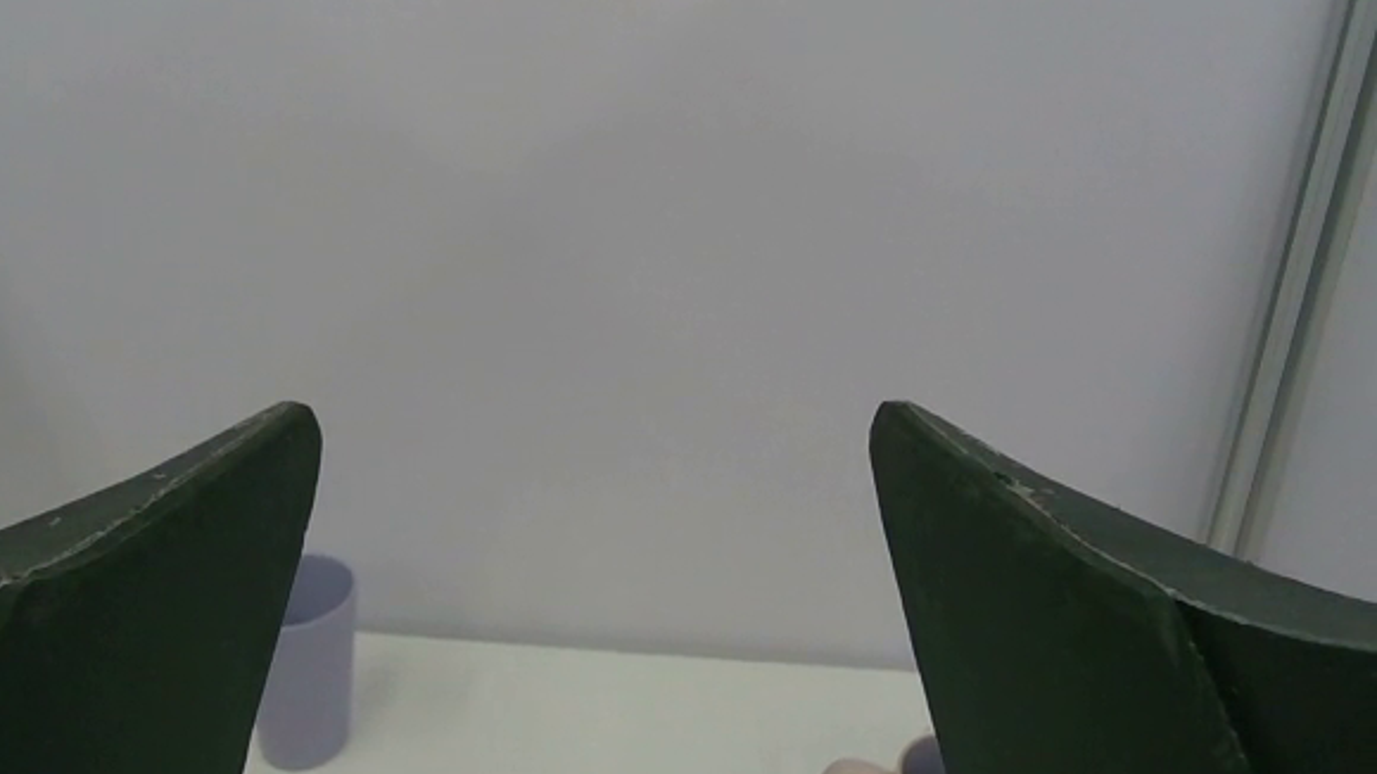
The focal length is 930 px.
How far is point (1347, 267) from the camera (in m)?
0.594
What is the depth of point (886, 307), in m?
0.683
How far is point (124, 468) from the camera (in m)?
0.757
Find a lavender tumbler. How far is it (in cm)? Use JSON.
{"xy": [309, 692], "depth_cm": 62.0}
